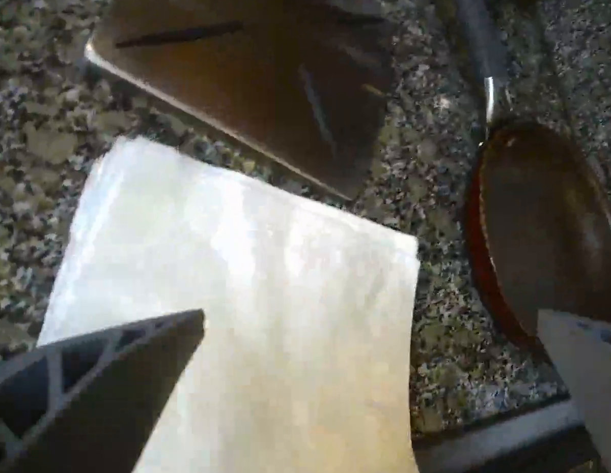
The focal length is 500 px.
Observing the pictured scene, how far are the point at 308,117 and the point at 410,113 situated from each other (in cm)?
11.1

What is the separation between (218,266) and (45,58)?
13.4 cm

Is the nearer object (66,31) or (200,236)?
(200,236)

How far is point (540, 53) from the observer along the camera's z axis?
0.522 metres

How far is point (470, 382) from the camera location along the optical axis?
329 mm

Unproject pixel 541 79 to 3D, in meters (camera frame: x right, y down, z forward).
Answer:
(0.259, -0.172, 0.505)

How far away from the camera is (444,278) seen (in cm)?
34.2

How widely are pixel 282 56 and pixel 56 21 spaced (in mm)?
124

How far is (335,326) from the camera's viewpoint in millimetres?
246

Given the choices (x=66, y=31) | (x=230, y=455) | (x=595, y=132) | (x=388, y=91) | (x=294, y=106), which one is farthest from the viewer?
(x=595, y=132)

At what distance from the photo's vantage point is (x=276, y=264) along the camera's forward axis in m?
0.239

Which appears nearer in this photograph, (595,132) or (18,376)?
(18,376)

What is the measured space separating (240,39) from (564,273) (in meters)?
0.317

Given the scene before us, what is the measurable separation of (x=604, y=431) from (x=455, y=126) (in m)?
0.351

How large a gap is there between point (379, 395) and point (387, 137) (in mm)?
184

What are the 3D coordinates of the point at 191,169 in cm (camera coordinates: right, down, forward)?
(-5.3, -3.0, 23.2)

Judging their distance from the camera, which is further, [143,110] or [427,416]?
[427,416]

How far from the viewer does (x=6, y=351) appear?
0.660ft

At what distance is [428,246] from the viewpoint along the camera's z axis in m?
0.343

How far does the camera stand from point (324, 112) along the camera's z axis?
304 millimetres

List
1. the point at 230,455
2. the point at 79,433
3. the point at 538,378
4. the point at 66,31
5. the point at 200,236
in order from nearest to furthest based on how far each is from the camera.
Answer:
the point at 79,433 → the point at 230,455 → the point at 200,236 → the point at 66,31 → the point at 538,378

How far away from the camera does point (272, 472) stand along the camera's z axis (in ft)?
0.678

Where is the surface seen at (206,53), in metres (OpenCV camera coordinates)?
(-0.056, -0.099, 0.268)
